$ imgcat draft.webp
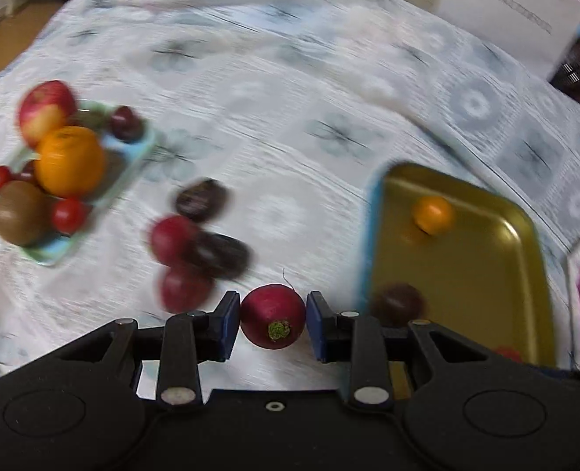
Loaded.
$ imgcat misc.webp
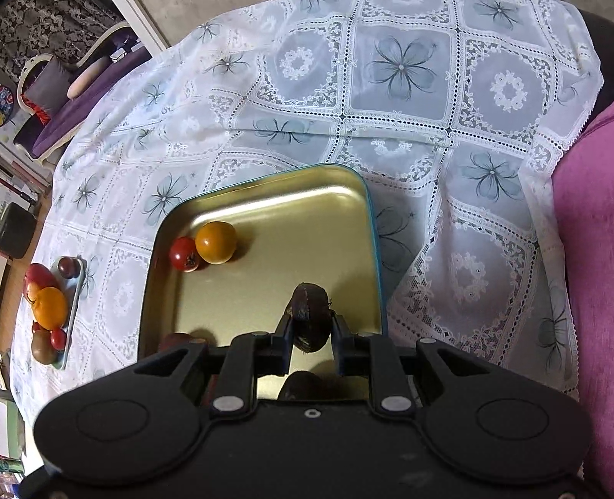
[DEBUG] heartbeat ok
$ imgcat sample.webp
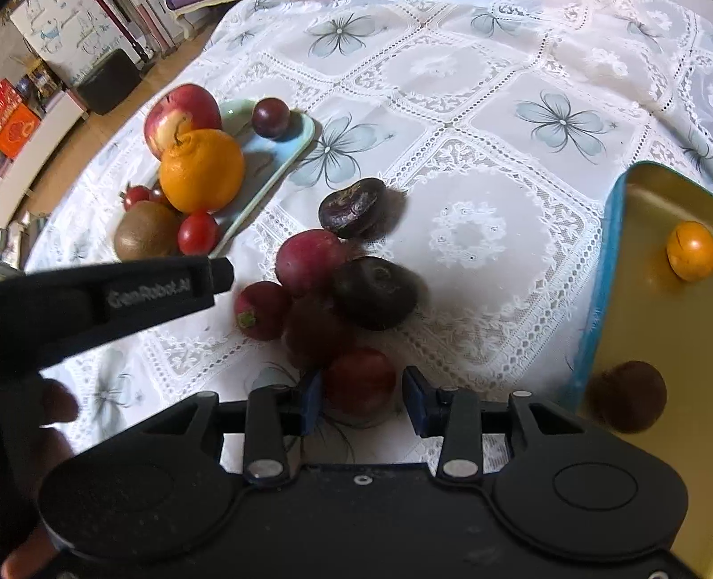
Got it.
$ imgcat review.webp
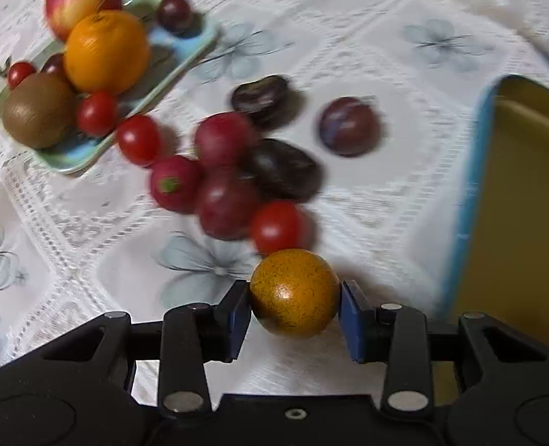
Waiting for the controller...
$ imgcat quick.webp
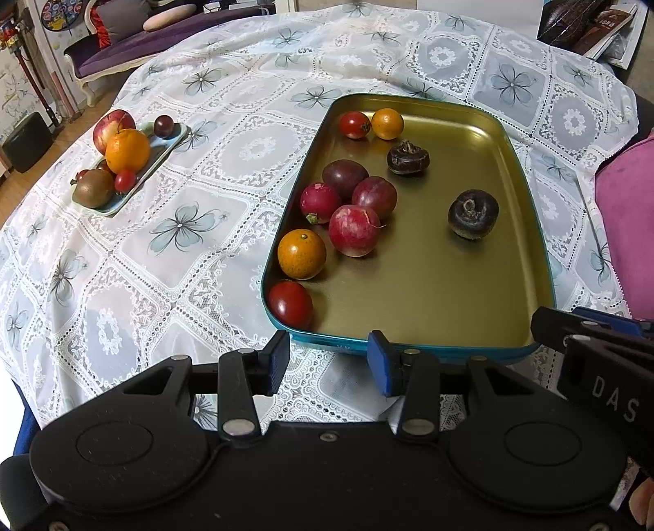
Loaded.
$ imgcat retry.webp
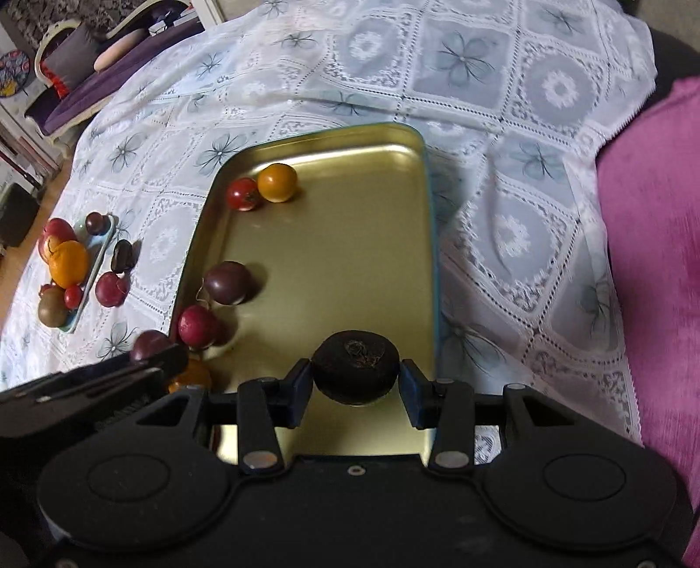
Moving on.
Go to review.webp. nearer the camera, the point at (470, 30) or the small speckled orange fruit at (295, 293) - The small speckled orange fruit at (295, 293).
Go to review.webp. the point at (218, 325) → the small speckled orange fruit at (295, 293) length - 4.2 cm.
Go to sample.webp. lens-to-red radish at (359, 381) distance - 13.1 cm.
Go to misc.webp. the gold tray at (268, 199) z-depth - 26.3 cm.
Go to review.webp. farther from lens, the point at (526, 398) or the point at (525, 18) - The point at (525, 18).
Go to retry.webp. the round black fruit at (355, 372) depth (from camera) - 12.9 cm.
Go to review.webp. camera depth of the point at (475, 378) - 7.0 cm.
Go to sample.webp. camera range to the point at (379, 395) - 13.3 cm.
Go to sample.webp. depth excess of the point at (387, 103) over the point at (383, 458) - 8.6 cm.
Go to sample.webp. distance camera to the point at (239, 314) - 17.7 cm.
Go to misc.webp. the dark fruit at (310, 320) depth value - 13.1 cm.
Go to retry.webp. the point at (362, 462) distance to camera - 5.7 cm.
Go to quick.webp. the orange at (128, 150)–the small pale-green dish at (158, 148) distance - 7.1 cm.
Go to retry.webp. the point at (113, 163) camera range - 42.3 cm.
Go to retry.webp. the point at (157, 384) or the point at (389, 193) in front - The point at (157, 384).
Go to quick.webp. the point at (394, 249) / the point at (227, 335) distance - 15.3 cm.
